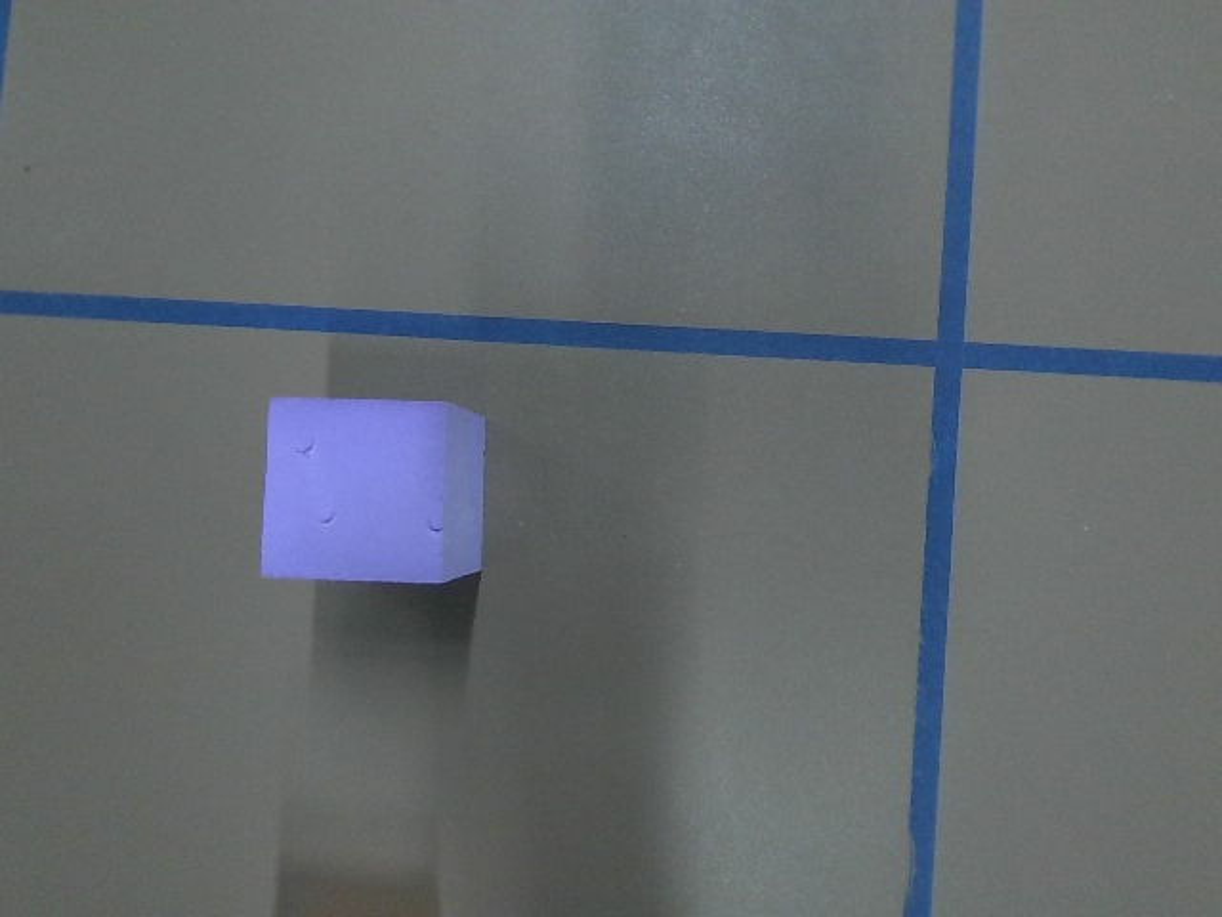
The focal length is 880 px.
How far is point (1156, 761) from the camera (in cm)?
32.9
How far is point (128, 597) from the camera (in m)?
0.360
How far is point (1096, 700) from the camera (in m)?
0.331
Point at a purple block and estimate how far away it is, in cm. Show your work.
Pixel: (375, 482)
Opposite edges: (371, 579), (376, 399)
Size in pixels = sqrt((376 - 371)^2 + (579 - 399)^2) = 180 px
Real size: about 6.0 cm
Distance = focal length * real size / size in pixels = 880 * 6.0 / 180 = 29.3 cm
